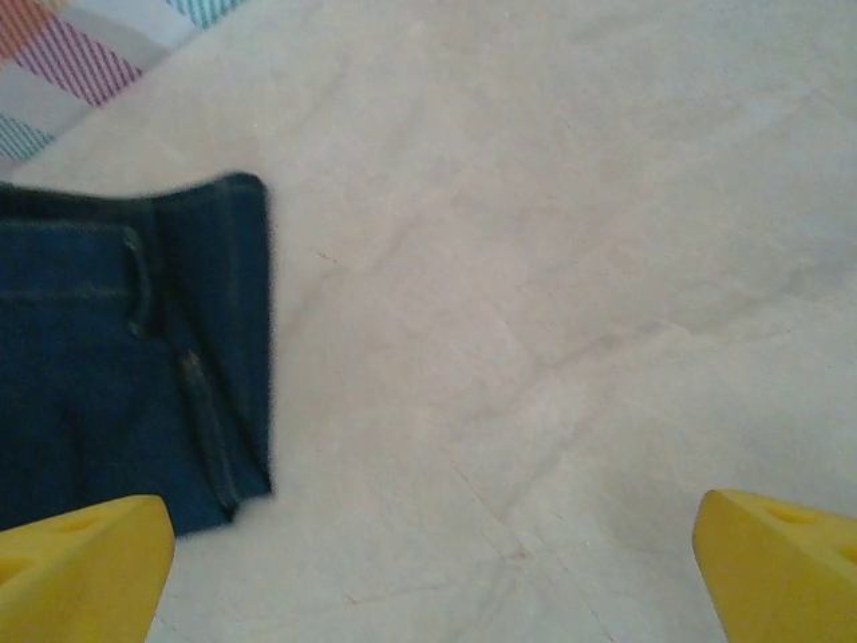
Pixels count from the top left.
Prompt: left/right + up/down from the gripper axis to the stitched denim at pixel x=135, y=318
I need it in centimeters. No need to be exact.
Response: 20 cm to the left and 8 cm down

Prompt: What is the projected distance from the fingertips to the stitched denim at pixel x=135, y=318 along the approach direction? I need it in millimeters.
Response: 257 mm

